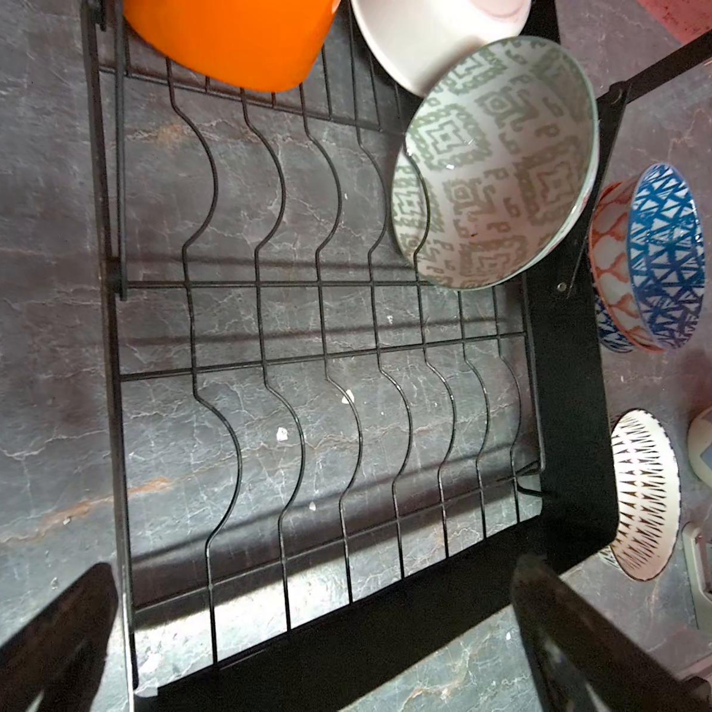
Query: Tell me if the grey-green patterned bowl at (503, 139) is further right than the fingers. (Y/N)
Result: Y
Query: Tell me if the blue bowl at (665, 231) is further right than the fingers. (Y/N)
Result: Y
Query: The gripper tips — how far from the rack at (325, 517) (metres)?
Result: 0.144
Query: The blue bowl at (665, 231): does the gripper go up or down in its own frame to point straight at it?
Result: up
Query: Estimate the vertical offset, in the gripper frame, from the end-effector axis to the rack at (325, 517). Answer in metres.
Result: down: 0.096
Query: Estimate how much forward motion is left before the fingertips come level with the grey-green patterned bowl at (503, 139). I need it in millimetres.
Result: 200
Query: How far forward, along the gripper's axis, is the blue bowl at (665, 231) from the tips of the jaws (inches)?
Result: 9.5
